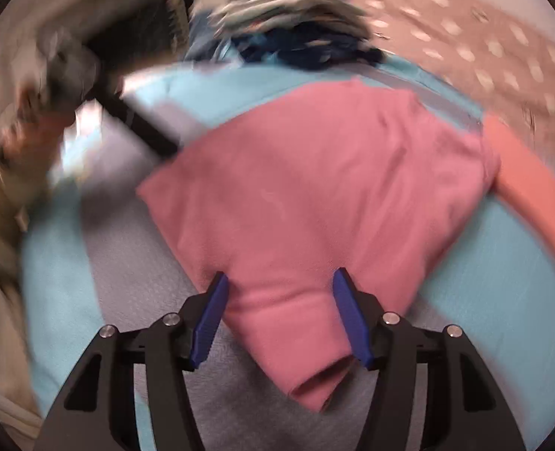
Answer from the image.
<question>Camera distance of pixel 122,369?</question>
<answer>I'd estimate 5.2 cm.</answer>
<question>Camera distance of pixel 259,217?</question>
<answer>I'd estimate 13.1 cm.</answer>
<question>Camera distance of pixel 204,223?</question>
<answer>I'd estimate 13.5 cm.</answer>
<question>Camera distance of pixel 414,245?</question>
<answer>I'd estimate 10.4 cm.</answer>
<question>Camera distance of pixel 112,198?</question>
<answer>I'd estimate 17.0 cm.</answer>
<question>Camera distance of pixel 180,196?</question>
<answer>I'd estimate 14.7 cm.</answer>
